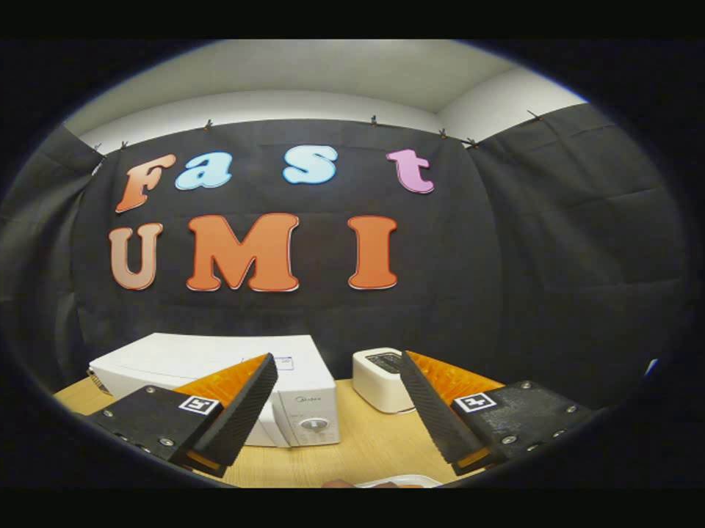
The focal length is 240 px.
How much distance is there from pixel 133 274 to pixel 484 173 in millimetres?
1630

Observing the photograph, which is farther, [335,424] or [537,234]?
[537,234]

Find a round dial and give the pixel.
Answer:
(314, 424)

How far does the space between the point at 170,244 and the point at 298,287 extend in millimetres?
498

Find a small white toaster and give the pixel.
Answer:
(380, 377)

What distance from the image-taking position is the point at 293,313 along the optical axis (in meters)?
0.733

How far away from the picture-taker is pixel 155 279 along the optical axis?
635 mm

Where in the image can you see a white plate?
(403,482)

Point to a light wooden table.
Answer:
(369,447)

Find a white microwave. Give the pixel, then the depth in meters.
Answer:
(186, 358), 0.326 meters

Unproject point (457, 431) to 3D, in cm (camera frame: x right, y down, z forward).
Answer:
(3.8, 6.5, 5.7)

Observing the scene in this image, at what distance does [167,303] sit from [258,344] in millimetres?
470

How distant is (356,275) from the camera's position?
78.8 cm

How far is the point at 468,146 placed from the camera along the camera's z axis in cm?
105.5

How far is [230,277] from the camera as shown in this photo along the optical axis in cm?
70.0

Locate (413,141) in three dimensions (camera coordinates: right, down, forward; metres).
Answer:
(0.274, -0.623, 0.909)

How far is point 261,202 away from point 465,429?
0.827m

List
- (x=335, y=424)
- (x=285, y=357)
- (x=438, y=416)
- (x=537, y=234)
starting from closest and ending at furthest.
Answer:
(x=438, y=416), (x=335, y=424), (x=285, y=357), (x=537, y=234)

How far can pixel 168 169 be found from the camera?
0.672 metres

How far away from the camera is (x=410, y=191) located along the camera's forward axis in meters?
0.869

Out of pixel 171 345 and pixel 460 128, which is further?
pixel 460 128

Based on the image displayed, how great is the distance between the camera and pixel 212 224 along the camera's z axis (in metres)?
0.700
